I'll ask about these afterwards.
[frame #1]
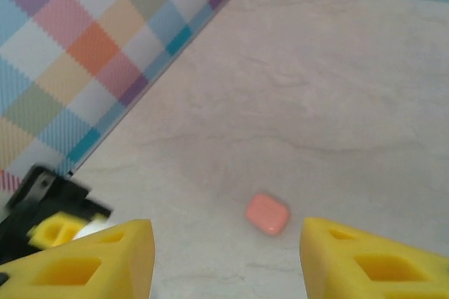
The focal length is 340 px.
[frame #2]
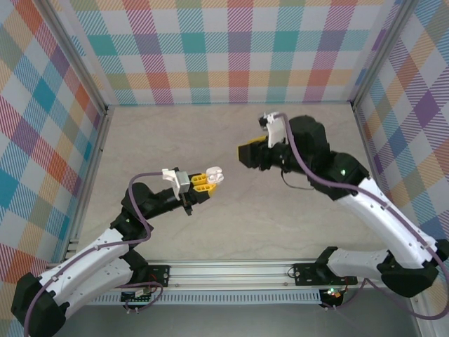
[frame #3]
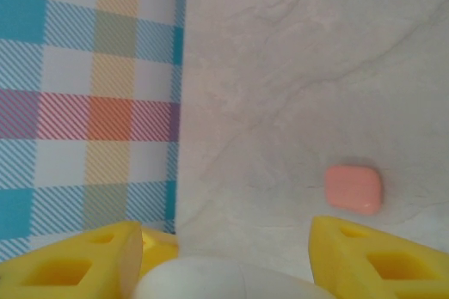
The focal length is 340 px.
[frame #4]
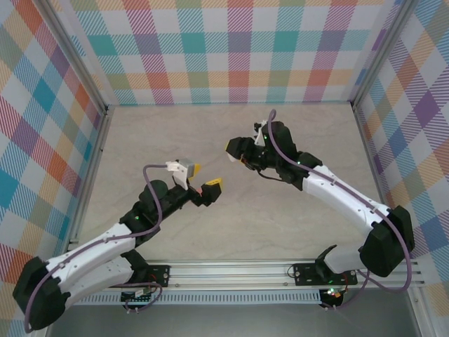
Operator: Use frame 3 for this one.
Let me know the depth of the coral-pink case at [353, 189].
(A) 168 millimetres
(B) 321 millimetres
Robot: B
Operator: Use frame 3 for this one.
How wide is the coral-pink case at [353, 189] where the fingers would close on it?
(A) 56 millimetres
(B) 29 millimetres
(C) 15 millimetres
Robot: A
